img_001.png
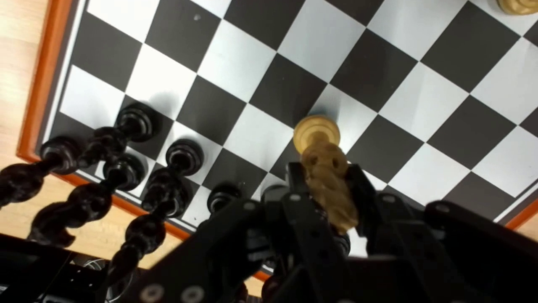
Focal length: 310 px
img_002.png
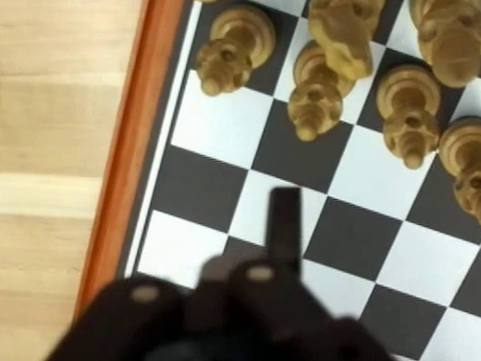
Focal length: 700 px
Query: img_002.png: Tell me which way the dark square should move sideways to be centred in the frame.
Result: left
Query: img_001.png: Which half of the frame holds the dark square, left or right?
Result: right
